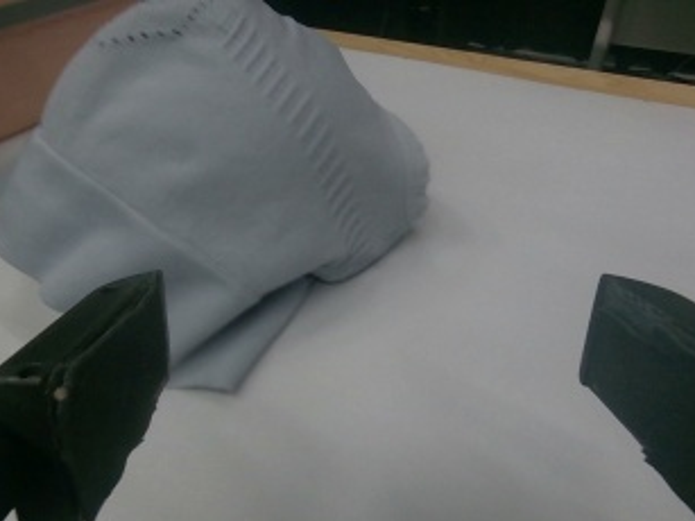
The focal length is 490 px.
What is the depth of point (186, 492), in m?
0.168
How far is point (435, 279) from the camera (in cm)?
23.6
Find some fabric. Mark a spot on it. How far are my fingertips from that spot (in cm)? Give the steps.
Where the fingertips would meet: at (364, 300), depth ~ 11.2 cm
Fabric: at (218, 166), depth ~ 18.6 cm
Forward = object depth - fingertip depth = 18.6 - 11.2 = 7.4 cm
Right of the fingertips ~ -4.9 cm
Down from the fingertips ~ -4.6 cm
Straight-line distance = sqrt(forward**2 + right**2 + down**2) = sqrt(7.4**2 + (-4.9)**2 + (-4.6)**2) = 10.0 cm
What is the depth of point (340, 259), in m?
0.223
